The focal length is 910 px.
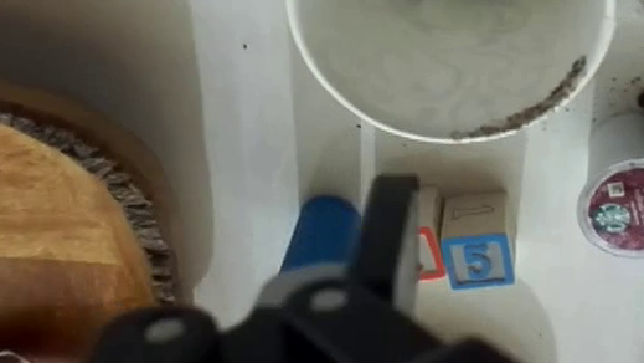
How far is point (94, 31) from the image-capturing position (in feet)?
1.310

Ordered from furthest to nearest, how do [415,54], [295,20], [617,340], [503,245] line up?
[617,340]
[503,245]
[415,54]
[295,20]

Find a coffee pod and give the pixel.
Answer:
[640,206]

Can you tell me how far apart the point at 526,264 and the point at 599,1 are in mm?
216

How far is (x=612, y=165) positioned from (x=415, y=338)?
0.253m

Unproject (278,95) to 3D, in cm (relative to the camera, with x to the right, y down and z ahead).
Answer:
(-1.8, -3.7, 40.1)

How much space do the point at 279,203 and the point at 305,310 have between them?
0.320 m

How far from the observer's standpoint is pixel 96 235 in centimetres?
44.8

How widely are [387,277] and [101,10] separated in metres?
0.294

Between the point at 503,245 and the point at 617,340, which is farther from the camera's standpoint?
the point at 617,340

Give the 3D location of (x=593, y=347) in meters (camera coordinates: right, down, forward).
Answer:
(0.138, 0.085, 0.454)

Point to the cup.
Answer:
[456, 55]

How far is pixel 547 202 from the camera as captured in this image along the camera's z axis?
407 mm

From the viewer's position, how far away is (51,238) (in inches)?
17.85

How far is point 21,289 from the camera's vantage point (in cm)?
47.5

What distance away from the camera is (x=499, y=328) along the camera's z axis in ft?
1.504

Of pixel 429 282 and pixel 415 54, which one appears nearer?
pixel 415 54

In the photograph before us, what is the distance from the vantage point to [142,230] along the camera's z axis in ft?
1.254

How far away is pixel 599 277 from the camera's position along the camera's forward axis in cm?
42.8
